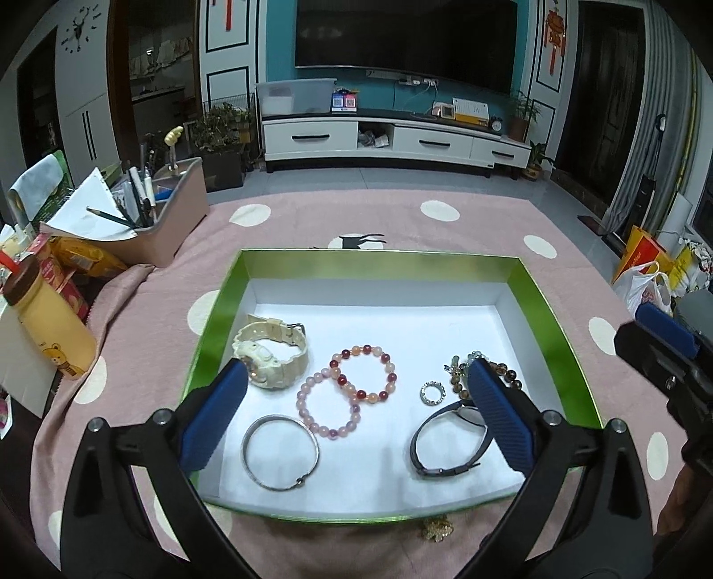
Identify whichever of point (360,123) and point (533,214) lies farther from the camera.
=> Point (360,123)
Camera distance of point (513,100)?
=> 1648 millimetres
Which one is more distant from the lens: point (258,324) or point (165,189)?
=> Point (165,189)
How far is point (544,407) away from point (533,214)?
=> 459 millimetres
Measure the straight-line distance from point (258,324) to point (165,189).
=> 298 millimetres
